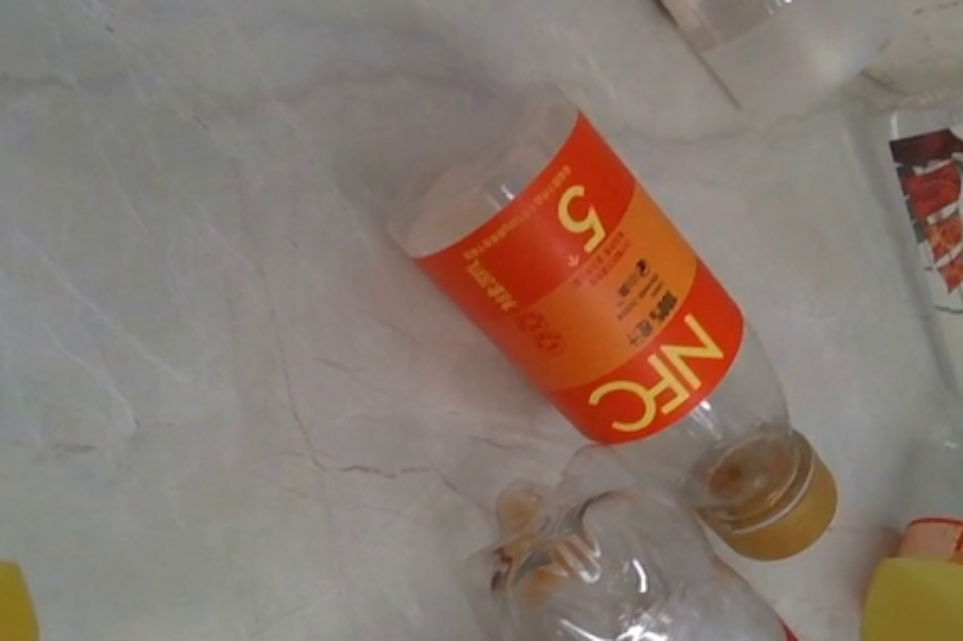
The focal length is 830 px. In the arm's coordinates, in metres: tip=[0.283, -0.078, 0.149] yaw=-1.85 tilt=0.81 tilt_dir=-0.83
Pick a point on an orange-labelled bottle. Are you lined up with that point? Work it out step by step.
Orange-labelled bottle: at (591, 299)
Spot straight below the gripper: (187, 531)
Error right in the image ~ 0.079 m
Error up in the image ~ 0.054 m
Image right, in the arm's axes = (cos(yaw), sin(yaw)) = (cos(-1.85), sin(-1.85)) = (-0.276, -0.961)
Image up, in the arm's axes = (-sin(yaw), cos(yaw)) = (0.961, -0.276)
Move = error right * image right + error up * image up = 0.079 * (-0.276, -0.961) + 0.054 * (0.961, -0.276) = (0.030, -0.091) m
Target = tip + move = (0.283, -0.078) + (0.030, -0.091) = (0.313, -0.169) m
Distance to move = sqrt(0.030**2 + (-0.091)**2) = 0.096 m
Lined up (within 0.02 m)? 0.096 >= 0.02, so no
